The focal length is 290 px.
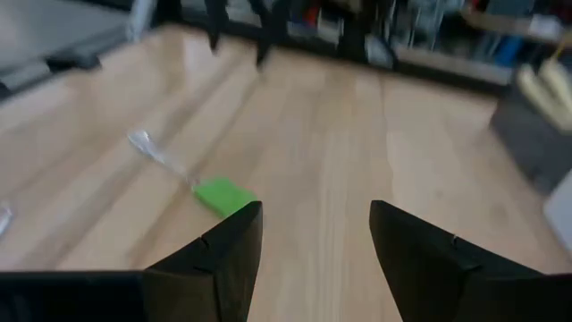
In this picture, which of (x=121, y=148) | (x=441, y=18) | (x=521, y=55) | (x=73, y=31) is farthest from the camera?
(x=521, y=55)

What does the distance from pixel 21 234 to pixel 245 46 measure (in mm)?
451

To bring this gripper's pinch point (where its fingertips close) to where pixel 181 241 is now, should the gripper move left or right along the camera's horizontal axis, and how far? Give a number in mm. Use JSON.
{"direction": "left", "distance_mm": 90}

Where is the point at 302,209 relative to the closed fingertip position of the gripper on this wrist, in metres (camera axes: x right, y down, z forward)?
(0.002, 0.022, 0.150)

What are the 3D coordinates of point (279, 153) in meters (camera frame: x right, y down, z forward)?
(-0.009, -0.011, 0.316)

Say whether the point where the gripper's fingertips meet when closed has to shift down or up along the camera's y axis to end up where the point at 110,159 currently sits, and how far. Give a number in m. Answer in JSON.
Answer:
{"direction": "up", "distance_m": 0.022}

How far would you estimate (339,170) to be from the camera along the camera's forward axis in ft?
1.013

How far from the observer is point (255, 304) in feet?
0.626

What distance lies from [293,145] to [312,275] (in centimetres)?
15.7

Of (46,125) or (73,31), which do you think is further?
(73,31)

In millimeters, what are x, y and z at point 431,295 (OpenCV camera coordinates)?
(34, 32, 69)

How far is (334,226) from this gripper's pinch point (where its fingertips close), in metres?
0.149

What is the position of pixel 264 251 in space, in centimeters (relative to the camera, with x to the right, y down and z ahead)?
(-1.8, 6.7, 22.1)

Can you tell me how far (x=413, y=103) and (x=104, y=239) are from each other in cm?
44.9

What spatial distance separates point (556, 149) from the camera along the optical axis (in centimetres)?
31.5

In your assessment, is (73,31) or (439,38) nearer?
(73,31)

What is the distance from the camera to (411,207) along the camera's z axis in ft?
0.930

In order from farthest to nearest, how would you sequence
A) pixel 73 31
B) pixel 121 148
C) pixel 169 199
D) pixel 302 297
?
pixel 73 31 → pixel 121 148 → pixel 169 199 → pixel 302 297

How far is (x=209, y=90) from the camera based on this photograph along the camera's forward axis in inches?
15.53

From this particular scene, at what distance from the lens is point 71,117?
30.7 centimetres

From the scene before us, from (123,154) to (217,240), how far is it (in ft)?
0.821

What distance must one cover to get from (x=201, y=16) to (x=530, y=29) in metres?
1.968

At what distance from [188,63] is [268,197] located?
0.973 feet

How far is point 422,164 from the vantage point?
1.117ft

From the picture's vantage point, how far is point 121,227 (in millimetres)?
218

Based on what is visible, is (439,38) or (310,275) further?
(439,38)

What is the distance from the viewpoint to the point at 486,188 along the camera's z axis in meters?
0.325
